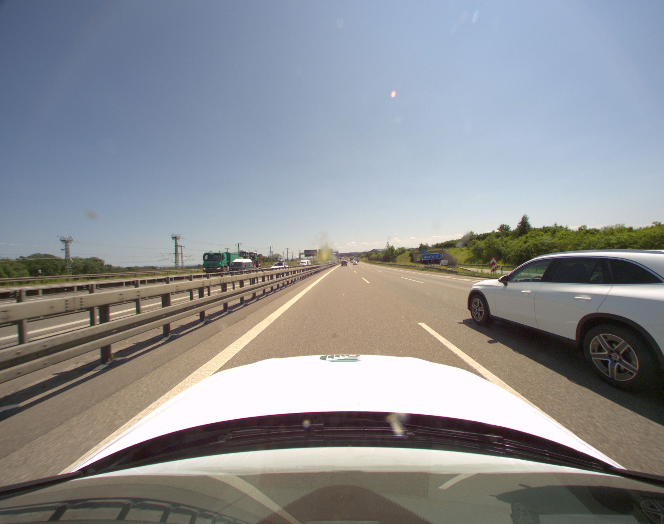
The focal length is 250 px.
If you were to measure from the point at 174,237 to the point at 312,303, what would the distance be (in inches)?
3184

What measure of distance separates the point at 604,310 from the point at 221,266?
121ft

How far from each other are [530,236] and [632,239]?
887 inches

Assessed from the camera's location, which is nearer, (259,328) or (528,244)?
(259,328)

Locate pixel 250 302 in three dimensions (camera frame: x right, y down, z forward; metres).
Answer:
(-3.37, 1.63, 9.66)

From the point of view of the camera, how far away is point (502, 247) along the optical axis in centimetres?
5521

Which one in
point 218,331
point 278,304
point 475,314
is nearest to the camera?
point 218,331

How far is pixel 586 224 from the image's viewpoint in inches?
1554

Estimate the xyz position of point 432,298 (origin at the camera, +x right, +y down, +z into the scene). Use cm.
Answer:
(381, 149, 984)

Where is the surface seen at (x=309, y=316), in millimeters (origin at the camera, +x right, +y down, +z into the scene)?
(-758, 1545, 6979)

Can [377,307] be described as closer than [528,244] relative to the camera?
Yes

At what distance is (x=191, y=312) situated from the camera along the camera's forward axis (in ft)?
17.4

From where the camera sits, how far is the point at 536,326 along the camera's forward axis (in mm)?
4098

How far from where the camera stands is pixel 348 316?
691cm

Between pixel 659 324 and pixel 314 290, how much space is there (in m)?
11.6

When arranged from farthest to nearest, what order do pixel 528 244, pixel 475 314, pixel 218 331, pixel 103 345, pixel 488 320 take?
1. pixel 528 244
2. pixel 475 314
3. pixel 488 320
4. pixel 218 331
5. pixel 103 345

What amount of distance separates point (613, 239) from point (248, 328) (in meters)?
37.2

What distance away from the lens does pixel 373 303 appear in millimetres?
9013

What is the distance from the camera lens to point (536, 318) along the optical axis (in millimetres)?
4106

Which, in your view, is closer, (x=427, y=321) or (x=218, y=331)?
(x=218, y=331)

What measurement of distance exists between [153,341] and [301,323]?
2.99m

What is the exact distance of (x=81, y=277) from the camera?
85.2ft

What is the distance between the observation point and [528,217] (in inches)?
2103
